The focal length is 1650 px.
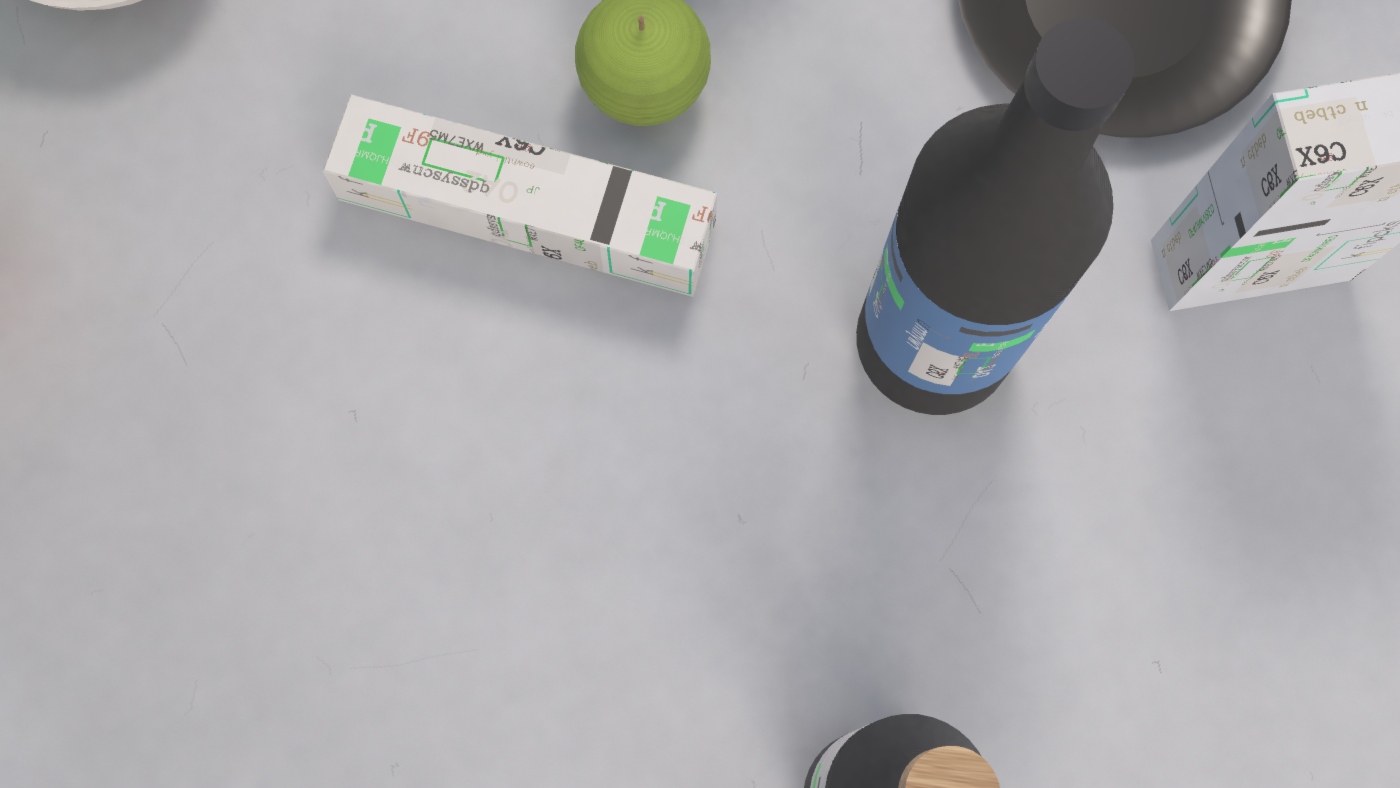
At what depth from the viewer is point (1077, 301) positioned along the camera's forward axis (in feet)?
2.611

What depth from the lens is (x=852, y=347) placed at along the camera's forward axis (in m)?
0.789

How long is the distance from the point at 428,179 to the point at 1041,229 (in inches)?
12.37

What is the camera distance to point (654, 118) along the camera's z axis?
2.569 feet

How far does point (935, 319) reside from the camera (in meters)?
0.651

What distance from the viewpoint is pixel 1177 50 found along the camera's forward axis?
0.824 metres

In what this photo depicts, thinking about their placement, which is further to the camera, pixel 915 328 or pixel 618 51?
pixel 618 51

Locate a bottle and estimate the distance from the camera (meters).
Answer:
(996, 227), 0.576 meters

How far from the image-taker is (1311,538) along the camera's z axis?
769 millimetres

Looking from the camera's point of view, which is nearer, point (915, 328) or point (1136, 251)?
point (915, 328)

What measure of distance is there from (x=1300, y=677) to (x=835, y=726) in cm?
21.4

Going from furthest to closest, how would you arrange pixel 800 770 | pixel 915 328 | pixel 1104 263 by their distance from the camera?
1. pixel 1104 263
2. pixel 800 770
3. pixel 915 328

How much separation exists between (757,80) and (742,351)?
0.140 metres

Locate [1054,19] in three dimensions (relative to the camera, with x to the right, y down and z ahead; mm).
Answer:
(178, -188, 828)

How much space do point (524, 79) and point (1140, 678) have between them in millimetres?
412

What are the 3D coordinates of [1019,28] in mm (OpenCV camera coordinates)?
(159, -182, 821)

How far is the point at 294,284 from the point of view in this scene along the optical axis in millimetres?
793

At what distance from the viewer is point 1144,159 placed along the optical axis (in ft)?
2.671
